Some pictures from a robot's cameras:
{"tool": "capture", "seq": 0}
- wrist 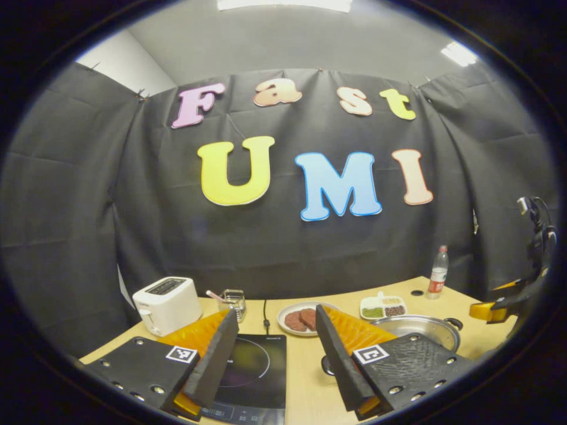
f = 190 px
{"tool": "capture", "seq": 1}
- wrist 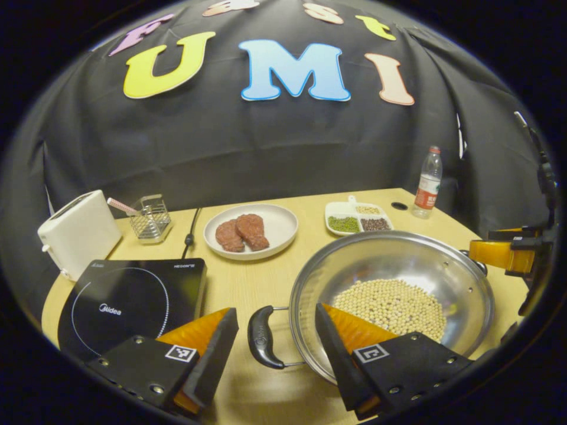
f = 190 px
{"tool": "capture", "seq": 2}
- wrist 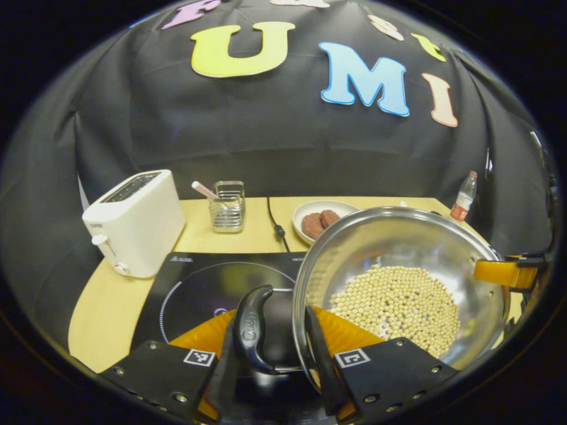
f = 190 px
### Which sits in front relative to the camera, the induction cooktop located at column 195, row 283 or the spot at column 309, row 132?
That would be the induction cooktop located at column 195, row 283.

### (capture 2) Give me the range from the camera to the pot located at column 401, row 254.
Estimated at 8.6 in.

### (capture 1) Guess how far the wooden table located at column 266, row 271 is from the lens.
Close to 12.5 in.

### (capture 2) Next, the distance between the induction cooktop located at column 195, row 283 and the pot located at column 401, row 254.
~12.2 in

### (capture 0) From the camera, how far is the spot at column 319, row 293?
Somewhere near 30.3 in.

